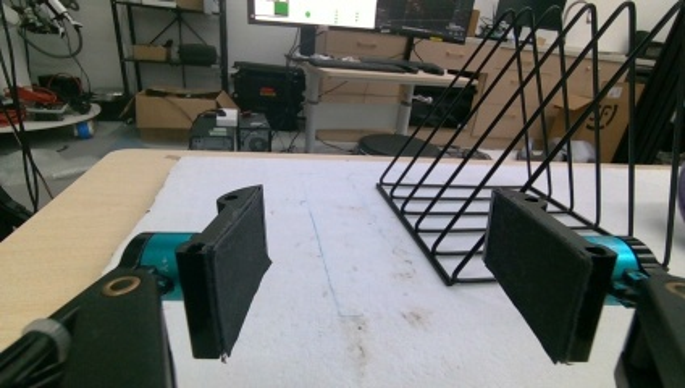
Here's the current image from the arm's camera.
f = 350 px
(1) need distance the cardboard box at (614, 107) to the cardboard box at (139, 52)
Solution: 3573 millimetres
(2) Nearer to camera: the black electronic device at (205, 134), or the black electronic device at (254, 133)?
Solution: the black electronic device at (205, 134)
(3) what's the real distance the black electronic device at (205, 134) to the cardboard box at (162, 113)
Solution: 1109 millimetres
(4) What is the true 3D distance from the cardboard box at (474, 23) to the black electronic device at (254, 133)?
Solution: 1885 millimetres
